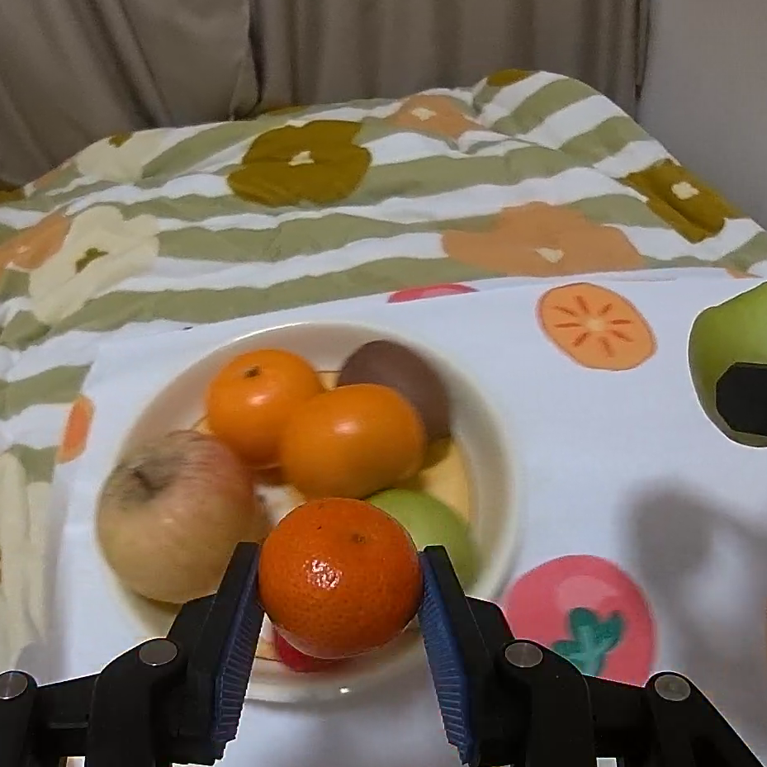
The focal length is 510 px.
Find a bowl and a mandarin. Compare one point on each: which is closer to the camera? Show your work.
Bowl: pixel (471, 472), depth ≈ 24.1 cm
Mandarin: pixel (338, 565), depth ≈ 10.0 cm
Depths: 10.0 < 24.1
Closer to the camera: mandarin
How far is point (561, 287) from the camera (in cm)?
33.1
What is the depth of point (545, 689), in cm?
6.5
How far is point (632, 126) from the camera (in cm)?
78.2
